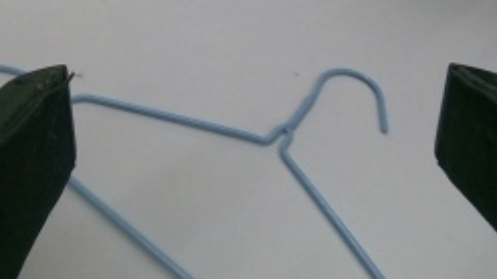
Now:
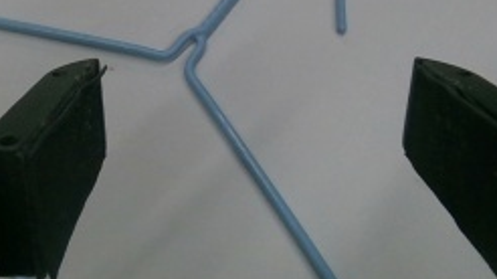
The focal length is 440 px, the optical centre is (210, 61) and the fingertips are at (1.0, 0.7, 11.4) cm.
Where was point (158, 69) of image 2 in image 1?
[262, 150]
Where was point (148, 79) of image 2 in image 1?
[255, 156]
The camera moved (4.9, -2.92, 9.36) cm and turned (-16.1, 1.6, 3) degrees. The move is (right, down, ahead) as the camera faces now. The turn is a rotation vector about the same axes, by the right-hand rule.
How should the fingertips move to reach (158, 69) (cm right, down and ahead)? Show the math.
Match in image 1: (262, 150)
Lens distortion: small
Corrected for the turn = (262, 150) rotated by (16.1, -1.6, -3) degrees = (250, 23)
Parallax in x = 250 - 158 = 92 px
Pixels from centre = 250 - 210 = 40 px
Depth = (focal length · move right - pixels from centre · move ahead) / parallax = (440 · 4.9 - 40 · 9.36) / 92 = (2156 - 374.4) / 92 = 1781.6 / 92 = 19.4 cm
Right of the camera = (x - centre x) · depth / focal length = (158 - 210) · 19.4 / 440 = -2.3 cm
Down from the camera = (y - centre y) · depth / focal length = (69 - 61) · 19.4 / 440 = 0.4 cm
From the fingertips = (right, down, depth) - fingertips = (-2.3, 0.4, 19.4) - (1.0, 0.7, 11.4) = (-3.3, -0.3, 8.0) cm
Between the fingers? no
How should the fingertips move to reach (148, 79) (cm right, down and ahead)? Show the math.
Match in image 1: (255, 156)
Lens distortion: small
Corrected for the turn = (255, 156) rotated by (16.1, -1.6, -3) degrees = (243, 29)
Parallax in x = 243 - 148 = 95 px
Pixels from centre = 243 - 210 = 33 px
Depth = (focal length · move right - pixels from centre · move ahead) / parallax = (440 · 4.9 - 33 · 9.36) / 95 = (2156 - 308.88) / 95 = 1847.12 / 95 = 19.4 cm
Right of the camera = (x - centre x) · depth / focal length = (148 - 210) · 19.4 / 440 = -2.7 cm
Down from the camera = (y - centre y) · depth / focal length = (79 - 61) · 19.4 / 440 = 0.8 cm
From the fingertips = (right, down, depth) - fingertips = (-2.7, 0.8, 19.4) - (1.0, 0.7, 11.4) = (-3.7, 0.1, 8.0) cm
Between the fingers? no
